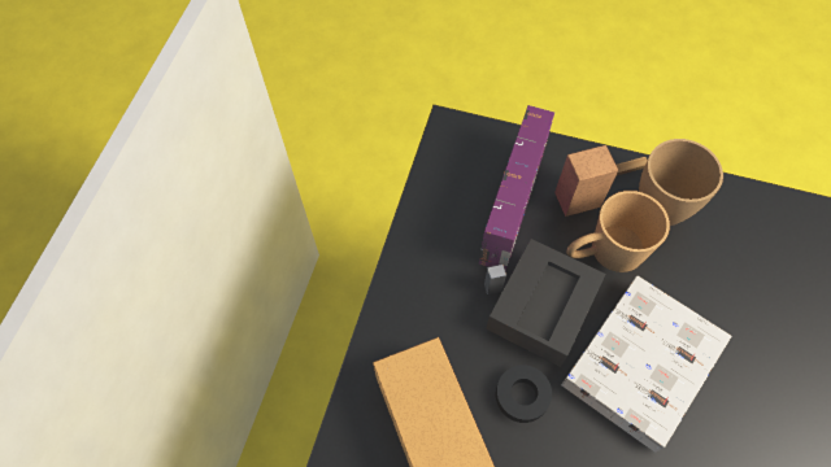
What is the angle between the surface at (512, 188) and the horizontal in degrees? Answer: 0°
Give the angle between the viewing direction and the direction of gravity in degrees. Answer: 26°
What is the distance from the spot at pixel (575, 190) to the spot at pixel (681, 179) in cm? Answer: 17 cm
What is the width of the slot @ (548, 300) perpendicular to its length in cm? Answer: 4 cm
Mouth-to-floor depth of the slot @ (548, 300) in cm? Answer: 1 cm
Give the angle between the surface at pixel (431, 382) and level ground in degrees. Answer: 0°
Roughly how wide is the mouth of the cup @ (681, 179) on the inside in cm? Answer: 9 cm
